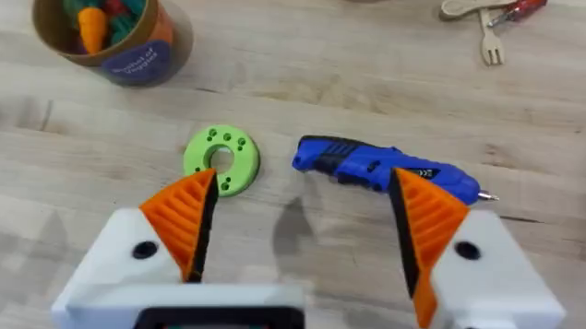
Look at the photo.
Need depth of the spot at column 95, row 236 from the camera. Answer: 422mm
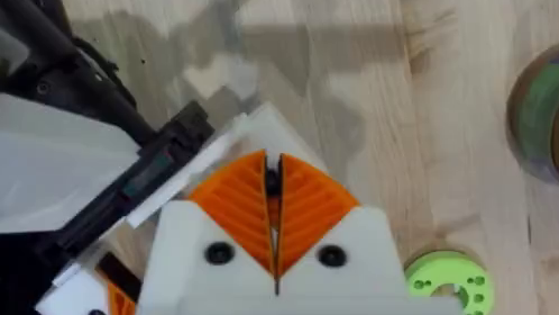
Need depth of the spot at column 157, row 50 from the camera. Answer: 363mm
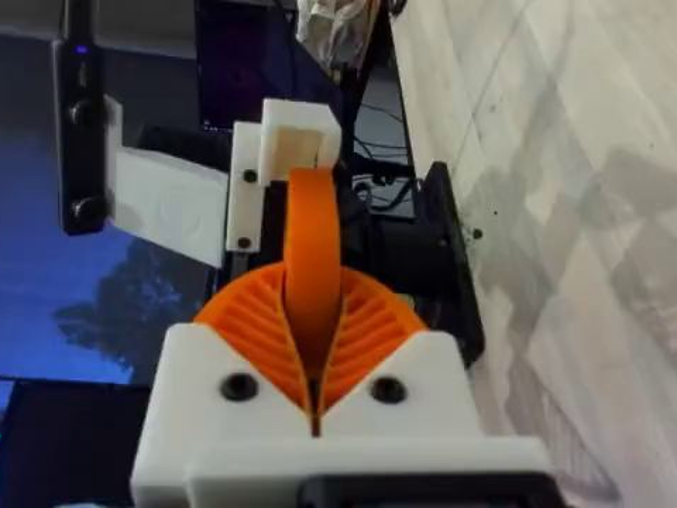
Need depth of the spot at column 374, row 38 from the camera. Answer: 1288mm
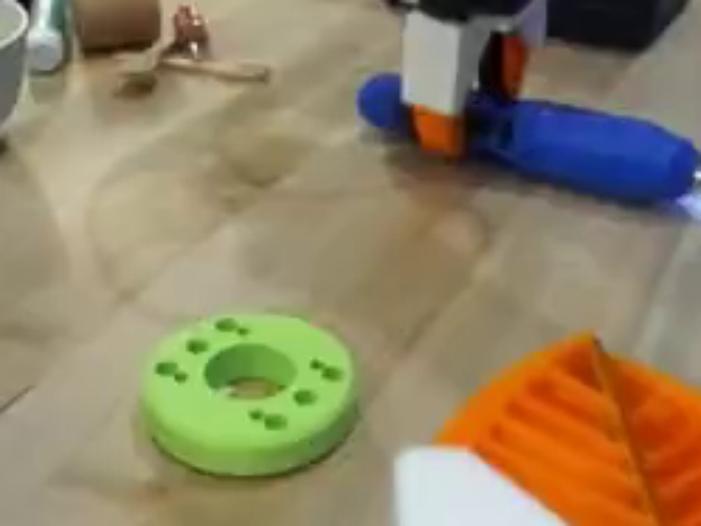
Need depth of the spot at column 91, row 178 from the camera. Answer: 607mm
